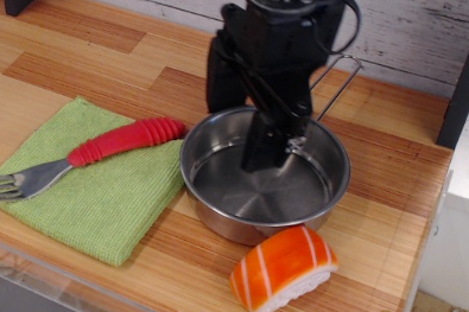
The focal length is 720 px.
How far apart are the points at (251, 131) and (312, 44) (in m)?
0.059
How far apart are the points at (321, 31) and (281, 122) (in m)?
0.054
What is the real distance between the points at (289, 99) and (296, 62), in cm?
3.0
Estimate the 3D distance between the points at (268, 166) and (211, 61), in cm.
7.4
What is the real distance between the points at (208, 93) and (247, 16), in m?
0.080
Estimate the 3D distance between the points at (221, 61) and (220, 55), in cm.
0.5
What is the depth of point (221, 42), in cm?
44.1
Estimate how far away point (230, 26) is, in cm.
42.8
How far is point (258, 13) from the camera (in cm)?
38.6
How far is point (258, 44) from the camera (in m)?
0.392
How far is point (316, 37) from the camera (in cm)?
39.6
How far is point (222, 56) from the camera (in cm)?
44.0
